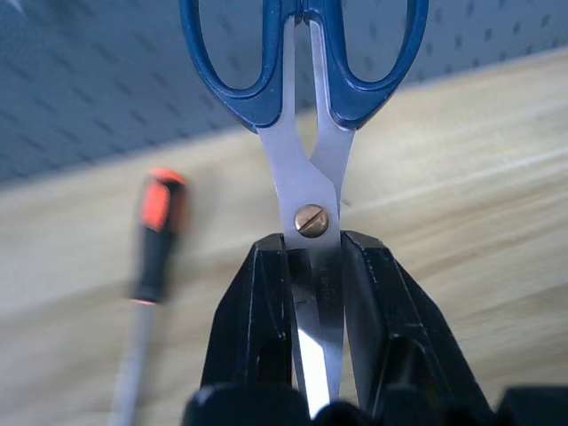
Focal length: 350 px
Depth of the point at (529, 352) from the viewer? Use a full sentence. Seen from the camera, the point at (529, 352) lies at a depth of 17.1 centimetres.
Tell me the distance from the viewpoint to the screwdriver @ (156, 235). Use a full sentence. The camera is separated from the screwdriver @ (156, 235) by 20.3 centimetres.
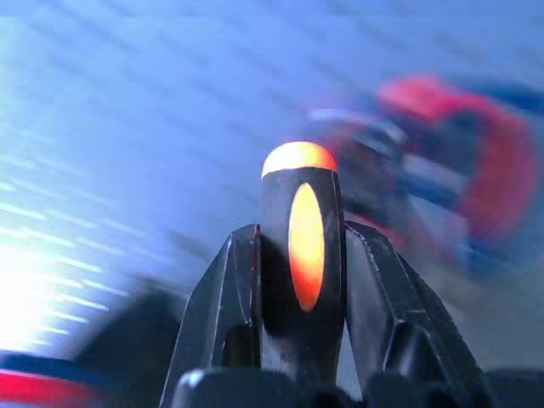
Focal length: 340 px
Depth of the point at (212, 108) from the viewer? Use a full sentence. Seen from the camera, the point at (212, 108) lies at a depth of 15.9 centimetres.
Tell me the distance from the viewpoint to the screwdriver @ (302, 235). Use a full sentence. The camera is separated from the screwdriver @ (302, 235) by 8.2 centimetres.
